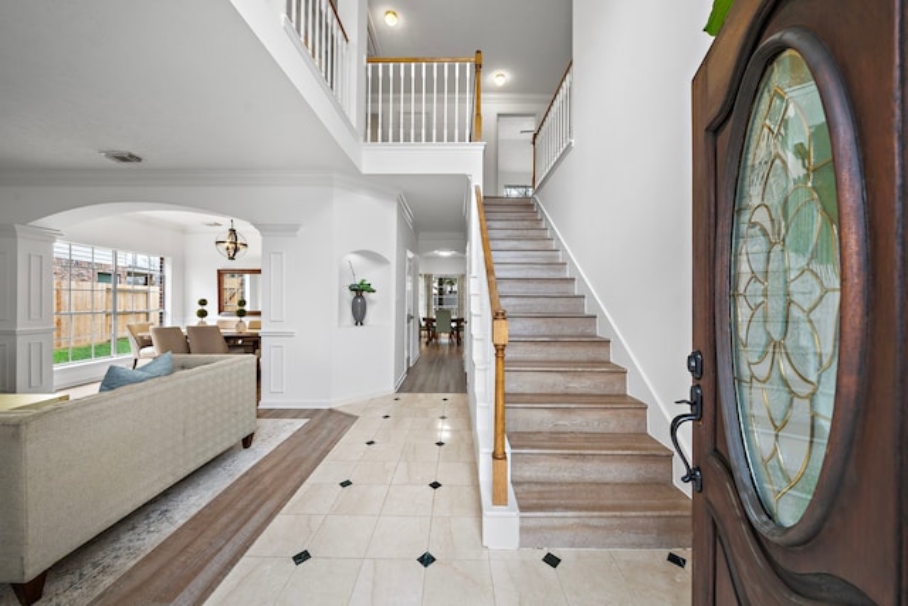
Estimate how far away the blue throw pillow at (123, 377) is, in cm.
216.8
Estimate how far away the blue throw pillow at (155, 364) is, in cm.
243.2
